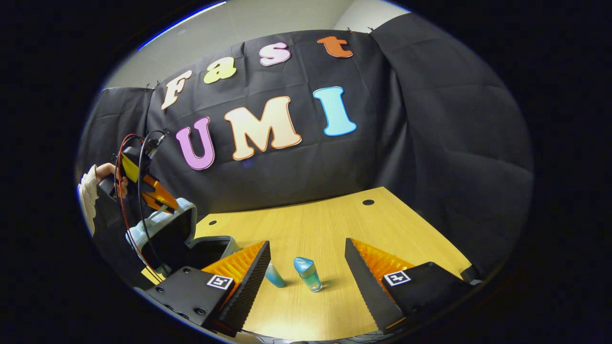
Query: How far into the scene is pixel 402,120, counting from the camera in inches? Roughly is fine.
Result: 28 inches.
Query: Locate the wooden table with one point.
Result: 334,224
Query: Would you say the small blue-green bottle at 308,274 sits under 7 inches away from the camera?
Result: Nope.
